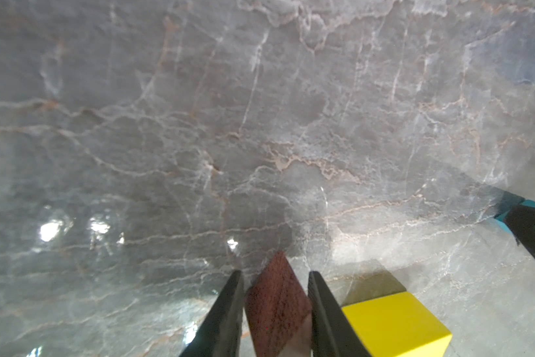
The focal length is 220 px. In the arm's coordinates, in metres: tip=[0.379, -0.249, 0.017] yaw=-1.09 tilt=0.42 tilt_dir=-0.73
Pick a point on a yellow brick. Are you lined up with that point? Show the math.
Yellow brick: at (396, 327)
Where the gripper would land: (272, 283)
Error right in the image ≈ 0.065 m
Error up in the image ≈ -0.041 m
Image right, in the arm's axes = (cos(yaw), sin(yaw)) = (cos(-1.09), sin(-1.09)) = (0.462, -0.887)
Image up, in the arm's axes = (-sin(yaw), cos(yaw)) = (0.887, 0.462)
Move = error right · image right + error up · image up = 0.065 · (0.462, -0.887) + (-0.041) · (0.887, 0.462) = (-0.006, -0.077) m
Goal = tip + move = (0.379, -0.249) + (-0.006, -0.077) = (0.373, -0.326) m
Length of the move = √((-0.006)² + (-0.077)²) = 0.077 m
Lined up (within 0.02 m)? 0.077 ≥ 0.02, so no
